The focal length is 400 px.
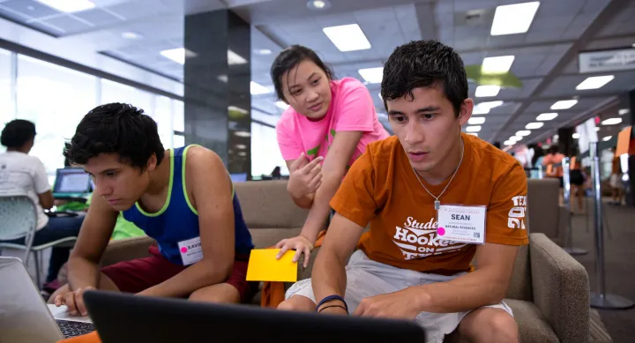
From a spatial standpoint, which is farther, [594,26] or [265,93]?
[265,93]

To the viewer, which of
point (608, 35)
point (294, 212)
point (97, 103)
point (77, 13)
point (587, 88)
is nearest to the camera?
point (294, 212)

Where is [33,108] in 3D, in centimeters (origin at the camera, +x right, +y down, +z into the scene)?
(-461, -103, 647)

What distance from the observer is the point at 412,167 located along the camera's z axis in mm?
1132

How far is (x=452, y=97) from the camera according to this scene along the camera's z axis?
3.29ft

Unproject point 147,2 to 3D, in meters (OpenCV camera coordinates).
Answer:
(-2.07, -2.06, 4.86)

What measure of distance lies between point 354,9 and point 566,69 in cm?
519

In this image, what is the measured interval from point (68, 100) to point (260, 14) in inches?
160

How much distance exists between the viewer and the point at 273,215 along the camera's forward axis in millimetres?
2072

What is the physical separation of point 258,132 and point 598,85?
366 inches

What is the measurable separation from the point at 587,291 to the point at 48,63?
7.76m

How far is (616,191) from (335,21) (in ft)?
33.0

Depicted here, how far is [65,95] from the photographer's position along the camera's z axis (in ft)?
22.8

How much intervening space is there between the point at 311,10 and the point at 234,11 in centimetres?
102

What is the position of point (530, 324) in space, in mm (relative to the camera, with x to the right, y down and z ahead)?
(621, 447, 1162)

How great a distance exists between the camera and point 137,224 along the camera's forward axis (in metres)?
1.34

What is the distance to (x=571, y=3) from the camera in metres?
5.09

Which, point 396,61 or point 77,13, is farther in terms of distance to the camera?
point 77,13

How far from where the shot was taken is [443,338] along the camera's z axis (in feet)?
3.31

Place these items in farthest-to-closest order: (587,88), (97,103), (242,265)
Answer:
(587,88), (97,103), (242,265)

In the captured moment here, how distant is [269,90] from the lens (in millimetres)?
9367

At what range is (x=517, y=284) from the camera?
5.12ft

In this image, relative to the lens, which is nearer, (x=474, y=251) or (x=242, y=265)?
(x=474, y=251)
